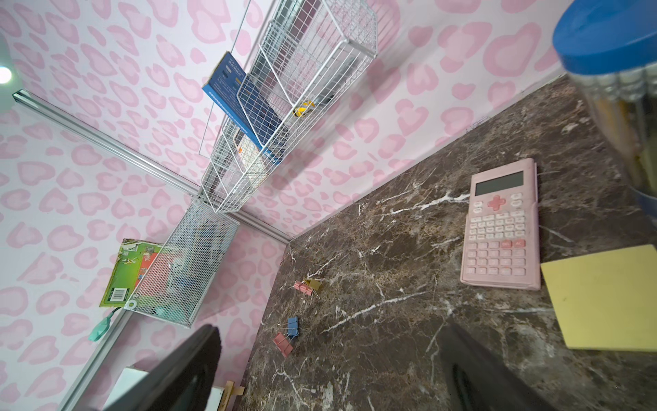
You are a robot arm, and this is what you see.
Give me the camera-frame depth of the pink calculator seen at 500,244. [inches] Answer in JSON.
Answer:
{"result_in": 11.1}
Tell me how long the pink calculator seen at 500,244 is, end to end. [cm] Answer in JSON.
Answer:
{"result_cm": 16.0}
